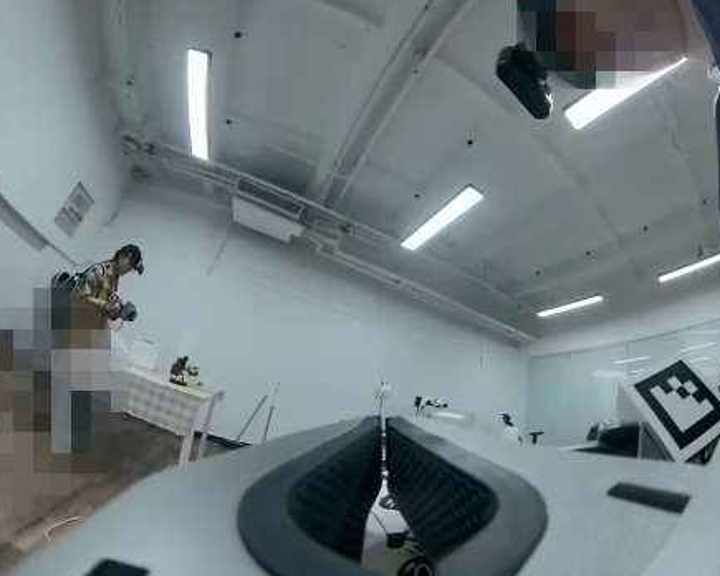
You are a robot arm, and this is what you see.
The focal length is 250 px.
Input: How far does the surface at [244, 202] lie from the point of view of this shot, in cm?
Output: 293.4 cm.
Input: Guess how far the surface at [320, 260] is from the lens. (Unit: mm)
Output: 3917 mm.
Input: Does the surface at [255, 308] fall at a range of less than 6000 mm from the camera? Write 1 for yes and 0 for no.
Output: 1
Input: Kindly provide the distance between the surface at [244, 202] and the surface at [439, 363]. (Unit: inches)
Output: 157.0 in.
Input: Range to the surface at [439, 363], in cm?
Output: 424.8 cm.
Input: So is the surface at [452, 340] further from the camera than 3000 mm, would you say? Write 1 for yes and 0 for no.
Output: 1
